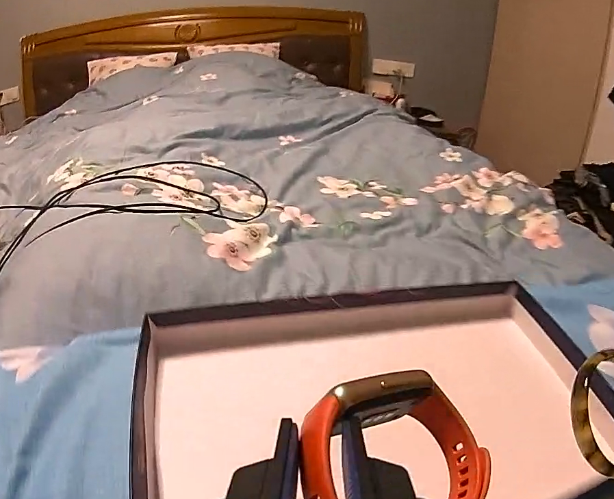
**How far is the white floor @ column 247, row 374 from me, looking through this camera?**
266 mm

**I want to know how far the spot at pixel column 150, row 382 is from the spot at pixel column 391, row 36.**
2416 mm

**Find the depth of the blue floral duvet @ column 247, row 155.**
1005 mm

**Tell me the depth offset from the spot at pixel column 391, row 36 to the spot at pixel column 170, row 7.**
-315 mm

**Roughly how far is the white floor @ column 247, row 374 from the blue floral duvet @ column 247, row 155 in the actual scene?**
809 mm

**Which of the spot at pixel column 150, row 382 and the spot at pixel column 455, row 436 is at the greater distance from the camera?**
the spot at pixel column 150, row 382

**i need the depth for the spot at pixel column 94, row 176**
664 mm

